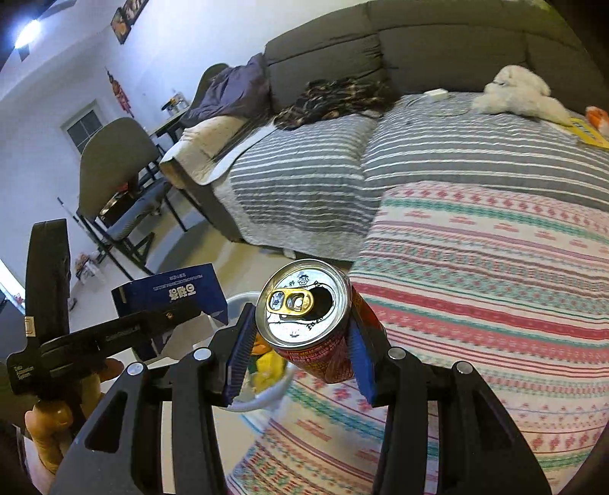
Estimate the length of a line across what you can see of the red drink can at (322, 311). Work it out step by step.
True size ≈ 4.8 cm
Endpoints: (288, 360), (347, 277)
Size in the image = √((347 − 288)² + (360 − 277)²) = 102 px
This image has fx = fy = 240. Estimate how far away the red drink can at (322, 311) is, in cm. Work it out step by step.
Depth = focal length × true size / size in the image = 240 × 4.8 / 102 = 11.3 cm
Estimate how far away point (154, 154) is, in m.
0.86
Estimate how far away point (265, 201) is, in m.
0.65
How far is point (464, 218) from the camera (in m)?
0.27
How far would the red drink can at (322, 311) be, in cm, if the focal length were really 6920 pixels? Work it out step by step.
Depth = focal length × true size / size in the image = 6920 × 4.8 / 102 = 325.6 cm
